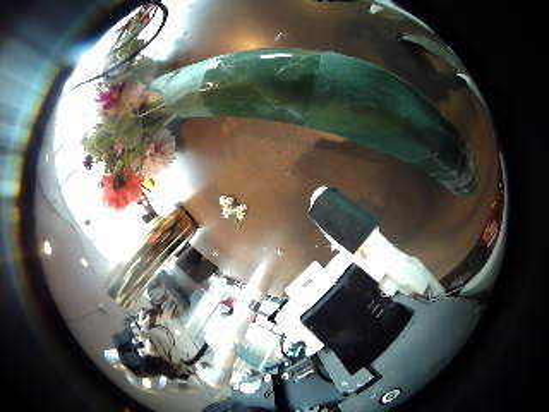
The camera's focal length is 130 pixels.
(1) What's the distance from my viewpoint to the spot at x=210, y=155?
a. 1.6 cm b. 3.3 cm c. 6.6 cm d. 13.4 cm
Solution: d.
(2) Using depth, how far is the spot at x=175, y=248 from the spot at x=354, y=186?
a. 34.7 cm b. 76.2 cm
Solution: a.
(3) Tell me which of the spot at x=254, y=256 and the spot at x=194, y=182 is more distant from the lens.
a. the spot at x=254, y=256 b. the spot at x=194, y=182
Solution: a.
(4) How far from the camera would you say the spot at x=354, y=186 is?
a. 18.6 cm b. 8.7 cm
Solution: b.
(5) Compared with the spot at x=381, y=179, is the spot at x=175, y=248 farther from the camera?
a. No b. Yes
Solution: b.
